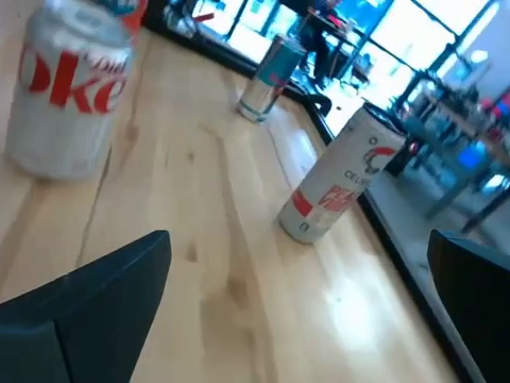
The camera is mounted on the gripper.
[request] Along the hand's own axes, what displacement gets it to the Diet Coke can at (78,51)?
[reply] left: 130 millimetres, then up: 62 millimetres, then forward: 133 millimetres
